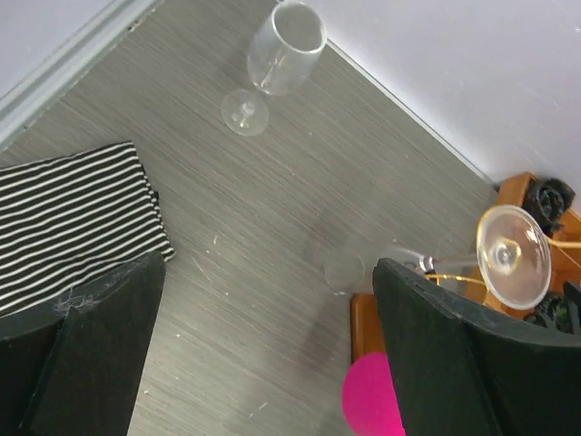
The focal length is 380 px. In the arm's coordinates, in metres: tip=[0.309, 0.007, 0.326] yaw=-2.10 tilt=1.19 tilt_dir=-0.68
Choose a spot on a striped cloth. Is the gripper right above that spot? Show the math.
Striped cloth: at (52, 224)
Where the gripper would land: (170, 302)
Gap right in the picture ≈ -0.129 m
Gap up in the picture ≈ 0.074 m
Picture right, in the arm's axes = (cos(yaw), sin(yaw)) = (cos(-2.10), sin(-2.10)) = (-0.505, -0.863)
Picture up, in the arm's axes = (-sin(yaw), cos(yaw)) = (0.863, -0.505)
Move = gap right × picture right + gap up × picture up = -0.129 × (-0.505, -0.863) + 0.074 × (0.863, -0.505) = (0.129, 0.074) m
New position = tip + move = (0.309, 0.007) + (0.129, 0.074) = (0.438, 0.081) m
Length of the move = √(0.129² + 0.074²) = 0.149 m
Lined up (within 0.02 m)? 0.149 ≥ 0.02, so no
